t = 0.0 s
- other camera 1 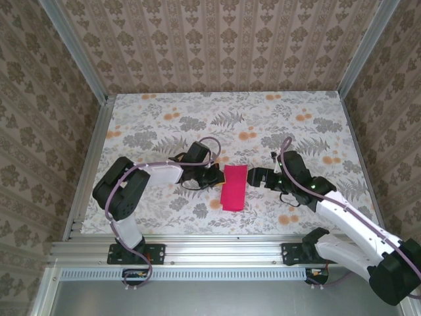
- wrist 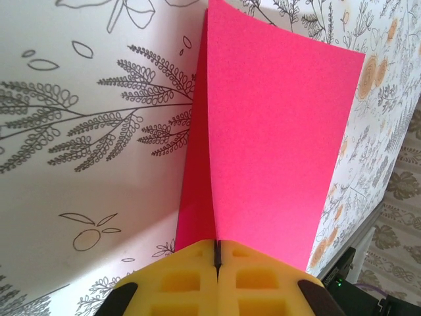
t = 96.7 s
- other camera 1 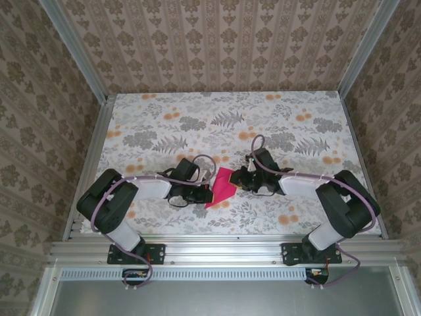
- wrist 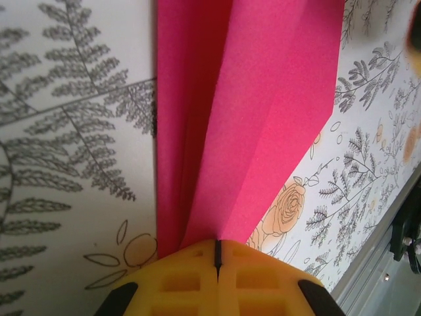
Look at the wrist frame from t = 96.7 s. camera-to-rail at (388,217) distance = 27.3 cm.
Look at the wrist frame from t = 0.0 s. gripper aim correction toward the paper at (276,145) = 2.4 cm right, then 3.1 cm up.
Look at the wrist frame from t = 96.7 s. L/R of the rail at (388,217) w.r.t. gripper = Right.
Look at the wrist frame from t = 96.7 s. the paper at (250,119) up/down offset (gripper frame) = 4.6 cm up.
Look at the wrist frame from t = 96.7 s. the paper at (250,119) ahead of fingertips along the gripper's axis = 1.3 cm.
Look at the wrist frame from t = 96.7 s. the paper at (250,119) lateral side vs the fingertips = Right.
